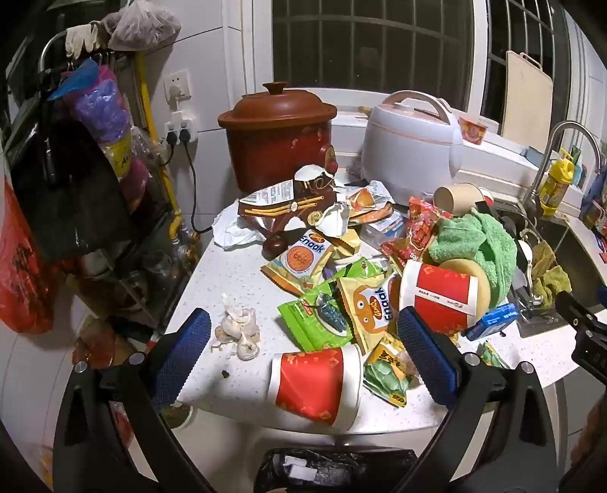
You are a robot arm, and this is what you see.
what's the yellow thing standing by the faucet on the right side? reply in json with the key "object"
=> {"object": "yellow pump bottle"}
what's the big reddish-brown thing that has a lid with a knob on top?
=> it's a clay cooking pot with a lid.
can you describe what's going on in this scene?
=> it's a messy kitchen with a pale counter covered in snack wrappers, paper cups and other trash. there are cooking appliances at the back near a barred window, a sink on the right, and bags hanging on the left. two dark gripper arms reach in from the bottom.
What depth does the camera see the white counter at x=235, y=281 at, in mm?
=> 326 millimetres.
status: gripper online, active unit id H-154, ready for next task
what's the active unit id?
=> it's H-154
